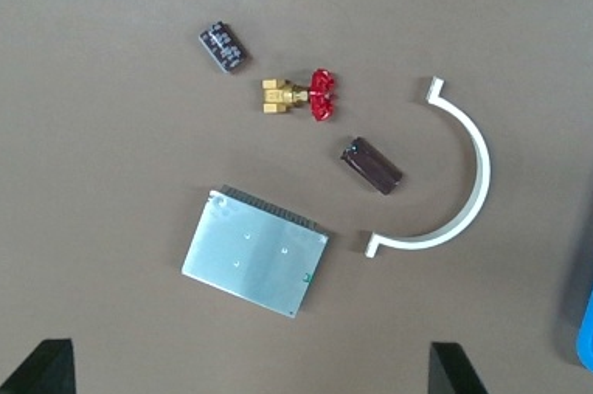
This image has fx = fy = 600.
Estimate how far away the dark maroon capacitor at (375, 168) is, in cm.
62.0
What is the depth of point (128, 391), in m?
0.706
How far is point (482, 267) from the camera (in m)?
0.648
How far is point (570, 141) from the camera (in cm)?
61.9
